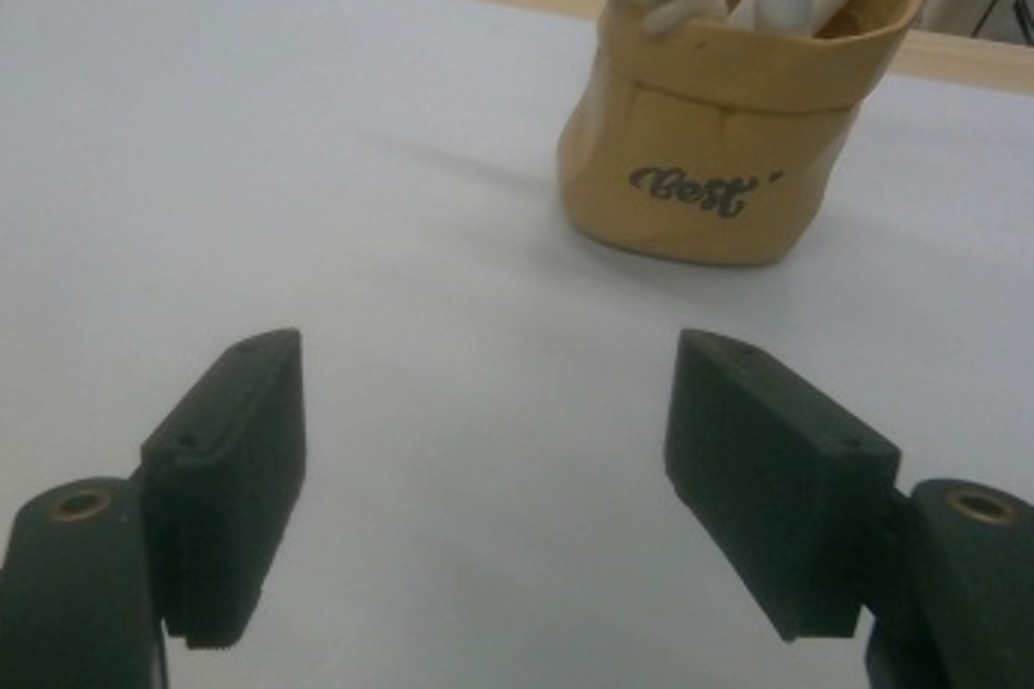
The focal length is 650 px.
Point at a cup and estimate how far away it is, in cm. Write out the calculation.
Location: (714, 157)
Endpoints: (597, 55), (845, 136)
Size in pixels = sqrt((845 - 597)^2 + (136 - 55)^2) = 261 px
True size: about 7.0 cm
Distance = focal length * true size / size in pixels = 650 * 7.0 / 261 = 17.4 cm
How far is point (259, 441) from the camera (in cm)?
7.8
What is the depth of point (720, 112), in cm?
16.9
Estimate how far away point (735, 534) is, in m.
0.082
